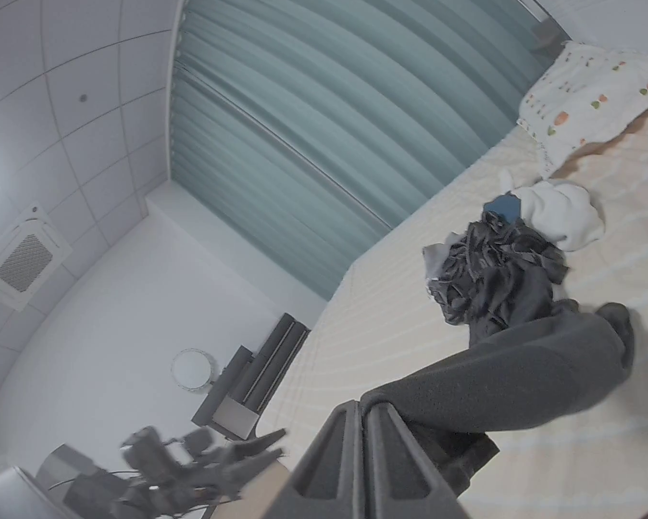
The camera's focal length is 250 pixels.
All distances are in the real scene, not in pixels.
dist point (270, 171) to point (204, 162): 98 cm
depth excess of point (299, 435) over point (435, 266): 17 cm
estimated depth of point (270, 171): 225 cm
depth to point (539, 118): 54 cm
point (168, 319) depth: 282 cm
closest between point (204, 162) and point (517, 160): Point (517, 160)
